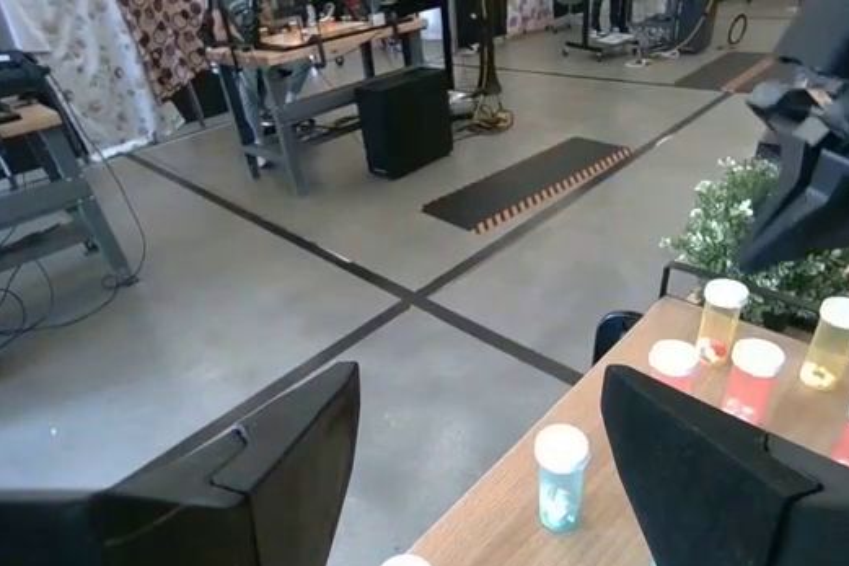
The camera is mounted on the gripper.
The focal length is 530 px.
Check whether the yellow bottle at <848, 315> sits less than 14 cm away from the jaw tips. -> No
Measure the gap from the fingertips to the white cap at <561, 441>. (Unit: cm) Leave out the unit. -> 18.3
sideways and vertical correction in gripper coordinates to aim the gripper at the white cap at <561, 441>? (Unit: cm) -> 5.1 right, 10.9 down
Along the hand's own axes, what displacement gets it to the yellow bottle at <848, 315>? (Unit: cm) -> 25.3 right, 7.1 down, 22.0 forward
